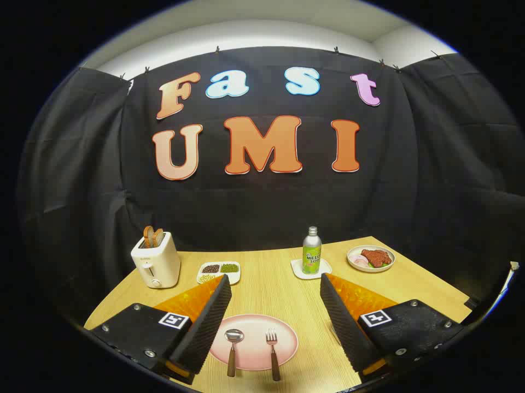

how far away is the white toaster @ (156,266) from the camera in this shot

about 0.432 metres

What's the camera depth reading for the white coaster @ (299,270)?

about 0.567 metres

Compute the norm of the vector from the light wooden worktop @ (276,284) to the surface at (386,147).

about 0.950 metres

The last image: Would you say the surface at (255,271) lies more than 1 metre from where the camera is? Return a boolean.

false

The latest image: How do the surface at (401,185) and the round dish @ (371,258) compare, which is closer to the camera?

the round dish @ (371,258)

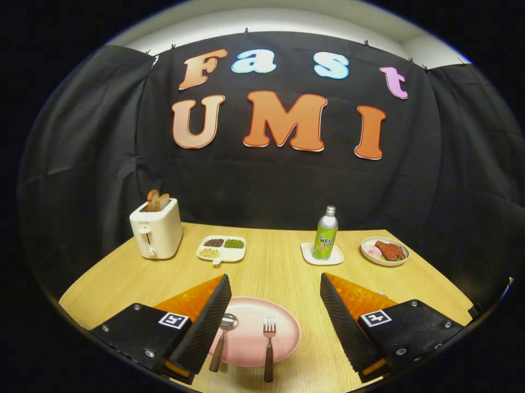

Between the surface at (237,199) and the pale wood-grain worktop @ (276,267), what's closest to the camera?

the pale wood-grain worktop @ (276,267)

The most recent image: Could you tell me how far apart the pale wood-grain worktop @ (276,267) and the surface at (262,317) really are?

about 0.203 metres

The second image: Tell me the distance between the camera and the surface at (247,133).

about 0.740 metres

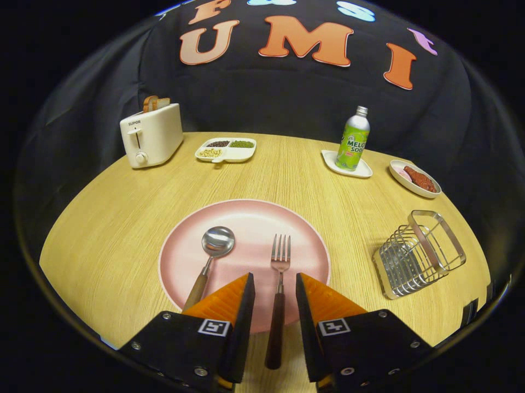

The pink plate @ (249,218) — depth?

about 0.266 metres

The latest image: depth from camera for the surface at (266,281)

about 0.185 metres

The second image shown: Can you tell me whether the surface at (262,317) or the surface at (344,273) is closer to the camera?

the surface at (262,317)

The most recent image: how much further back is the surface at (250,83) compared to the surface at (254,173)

about 0.175 metres

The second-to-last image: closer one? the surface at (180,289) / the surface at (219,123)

the surface at (180,289)

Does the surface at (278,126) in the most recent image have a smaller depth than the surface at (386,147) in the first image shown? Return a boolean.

true

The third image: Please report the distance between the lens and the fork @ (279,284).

about 0.171 metres

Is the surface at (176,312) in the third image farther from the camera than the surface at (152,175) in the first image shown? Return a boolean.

false

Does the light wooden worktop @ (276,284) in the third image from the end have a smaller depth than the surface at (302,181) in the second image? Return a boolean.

true

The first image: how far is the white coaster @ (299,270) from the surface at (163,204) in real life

about 0.732 metres

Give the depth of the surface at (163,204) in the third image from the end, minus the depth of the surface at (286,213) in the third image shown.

0.572 metres

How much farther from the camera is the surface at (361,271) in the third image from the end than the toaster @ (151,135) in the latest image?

0.163 metres

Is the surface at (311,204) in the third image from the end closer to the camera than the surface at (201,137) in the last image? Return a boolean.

false

